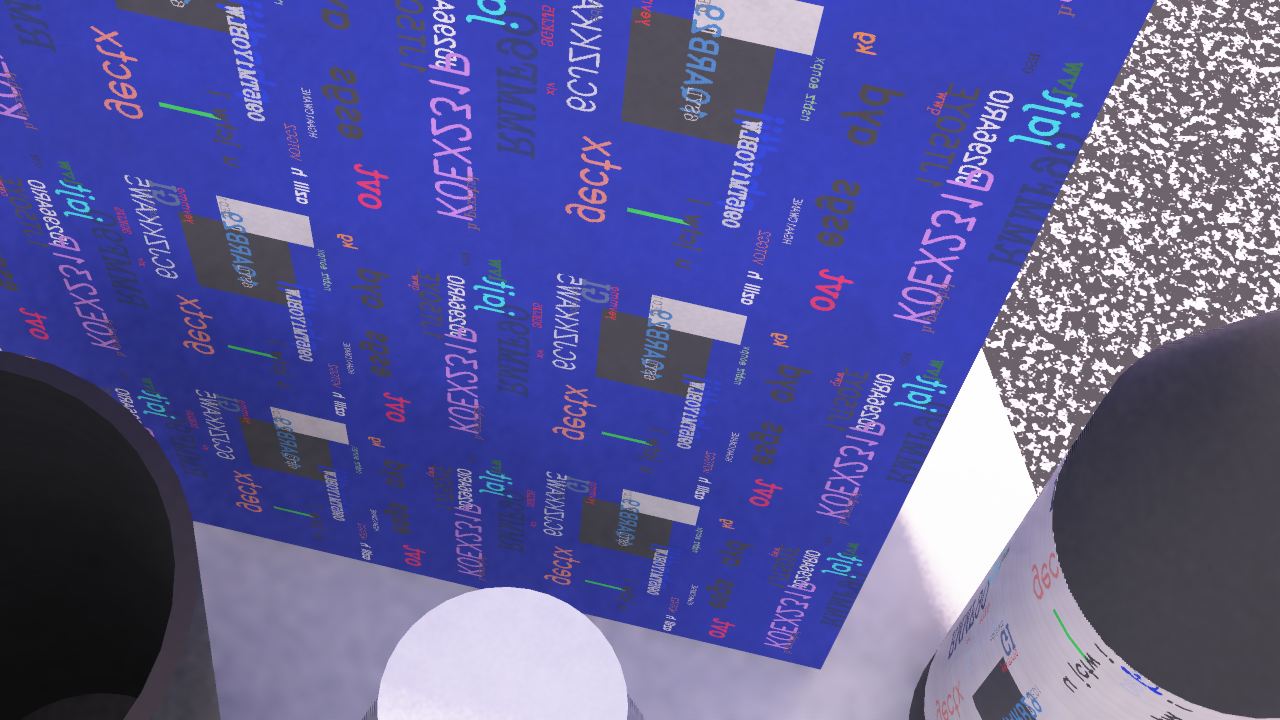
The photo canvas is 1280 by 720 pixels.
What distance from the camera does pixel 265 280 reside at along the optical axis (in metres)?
0.253

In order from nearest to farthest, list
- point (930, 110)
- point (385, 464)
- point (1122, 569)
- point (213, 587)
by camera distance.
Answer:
point (930, 110) → point (1122, 569) → point (385, 464) → point (213, 587)

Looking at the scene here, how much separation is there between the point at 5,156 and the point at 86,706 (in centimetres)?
12.8

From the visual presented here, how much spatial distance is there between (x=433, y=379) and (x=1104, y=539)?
0.108 meters

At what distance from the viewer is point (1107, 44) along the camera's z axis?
0.172 metres

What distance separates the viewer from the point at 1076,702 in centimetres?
25.5

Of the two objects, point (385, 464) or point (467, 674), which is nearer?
point (467, 674)

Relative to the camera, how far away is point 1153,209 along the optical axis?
40.7 centimetres

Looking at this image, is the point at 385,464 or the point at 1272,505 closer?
the point at 1272,505

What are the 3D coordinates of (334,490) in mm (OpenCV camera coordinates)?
(-58, 25, 316)

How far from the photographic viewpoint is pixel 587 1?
18.4cm

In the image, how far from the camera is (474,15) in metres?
0.190

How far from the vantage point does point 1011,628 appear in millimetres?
267

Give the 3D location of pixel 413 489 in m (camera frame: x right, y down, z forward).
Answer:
(-0.042, 0.024, 0.307)

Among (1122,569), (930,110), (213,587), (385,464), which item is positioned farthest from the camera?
(213,587)

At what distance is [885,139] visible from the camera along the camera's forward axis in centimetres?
19.3

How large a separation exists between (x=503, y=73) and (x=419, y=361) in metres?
0.077

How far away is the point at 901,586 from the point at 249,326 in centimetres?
15.5

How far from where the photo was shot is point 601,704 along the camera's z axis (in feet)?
0.654

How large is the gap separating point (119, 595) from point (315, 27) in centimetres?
12.8

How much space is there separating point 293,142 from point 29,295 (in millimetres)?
80

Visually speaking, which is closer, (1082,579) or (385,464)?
(1082,579)

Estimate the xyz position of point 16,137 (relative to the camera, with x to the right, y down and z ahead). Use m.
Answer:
(-0.088, -0.031, 0.234)
